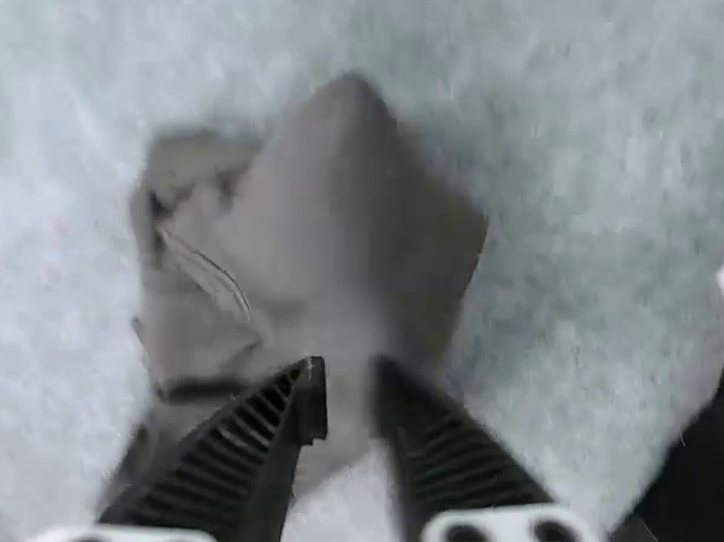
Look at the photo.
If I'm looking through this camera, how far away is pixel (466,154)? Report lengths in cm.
23.7 cm.
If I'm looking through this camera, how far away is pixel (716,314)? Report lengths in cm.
23.8 cm.
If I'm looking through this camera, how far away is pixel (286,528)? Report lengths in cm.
27.2 cm.
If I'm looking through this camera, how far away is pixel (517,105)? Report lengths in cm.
23.2 cm.
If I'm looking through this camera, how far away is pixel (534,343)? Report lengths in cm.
24.6 cm.
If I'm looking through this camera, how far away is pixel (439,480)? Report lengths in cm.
8.6 cm.
